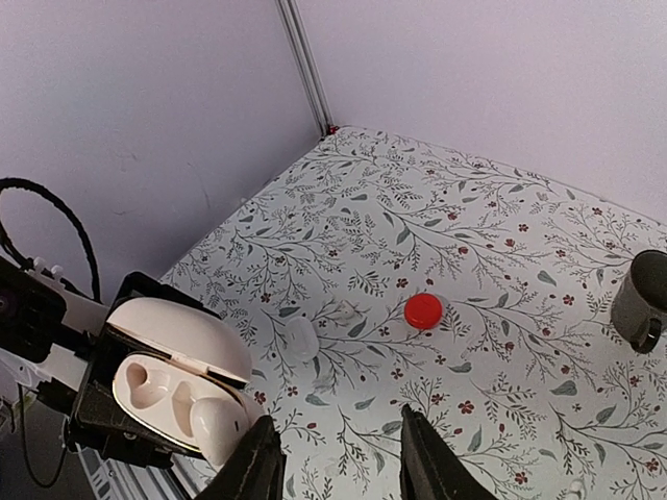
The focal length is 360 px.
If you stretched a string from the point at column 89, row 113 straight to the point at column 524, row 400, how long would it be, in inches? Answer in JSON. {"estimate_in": 30.4}
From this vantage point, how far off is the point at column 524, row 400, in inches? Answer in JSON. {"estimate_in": 13.2}
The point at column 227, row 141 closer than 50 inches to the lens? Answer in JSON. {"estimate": true}
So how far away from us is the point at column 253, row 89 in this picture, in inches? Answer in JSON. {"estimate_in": 28.0}
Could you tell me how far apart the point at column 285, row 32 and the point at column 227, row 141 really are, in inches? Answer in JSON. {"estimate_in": 11.2}
